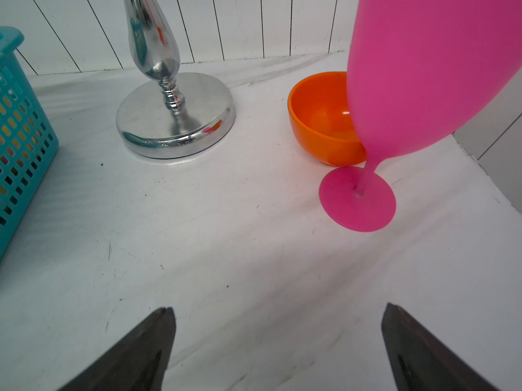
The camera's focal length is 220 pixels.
1. Give the along-axis distance from the fingertip plane to the basket at pixel (24, 155). In metres, please. Reply in plain English.
0.145 m or so.
2. How far apart sideways are the gripper tips and the basket at pixel (24, 155), and in what direction, in metres? Reply in plain English.
Close to 0.250 m left.
